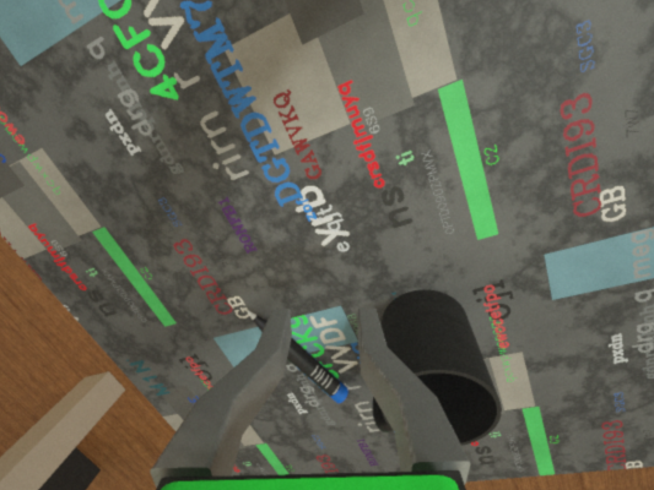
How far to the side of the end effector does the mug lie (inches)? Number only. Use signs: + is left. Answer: -3.3
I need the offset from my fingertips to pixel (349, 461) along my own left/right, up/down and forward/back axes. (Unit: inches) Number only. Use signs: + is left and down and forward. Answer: -0.7, +13.1, +4.6
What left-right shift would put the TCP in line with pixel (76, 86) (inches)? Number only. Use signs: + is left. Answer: +7.9
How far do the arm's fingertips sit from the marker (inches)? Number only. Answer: 6.9
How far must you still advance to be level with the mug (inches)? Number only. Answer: 1.1
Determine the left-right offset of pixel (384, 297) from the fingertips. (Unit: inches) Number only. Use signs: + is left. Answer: -2.0
